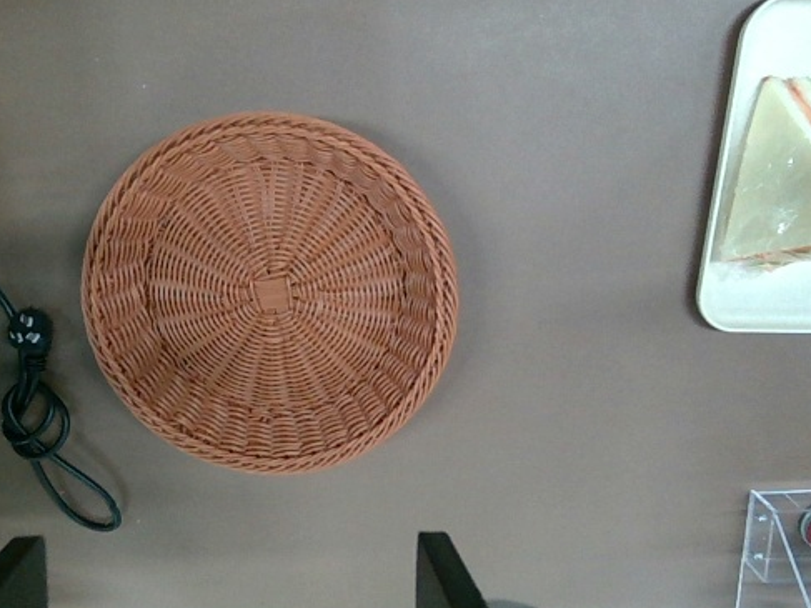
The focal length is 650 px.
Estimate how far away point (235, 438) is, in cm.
55.0
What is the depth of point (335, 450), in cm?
53.2
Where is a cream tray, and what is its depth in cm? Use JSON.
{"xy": [786, 300], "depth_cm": 54.1}
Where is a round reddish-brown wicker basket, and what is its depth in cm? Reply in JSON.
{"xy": [270, 294], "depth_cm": 54.2}
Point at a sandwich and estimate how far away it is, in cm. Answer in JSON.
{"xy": [786, 180], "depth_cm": 47.9}
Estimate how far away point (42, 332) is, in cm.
55.4
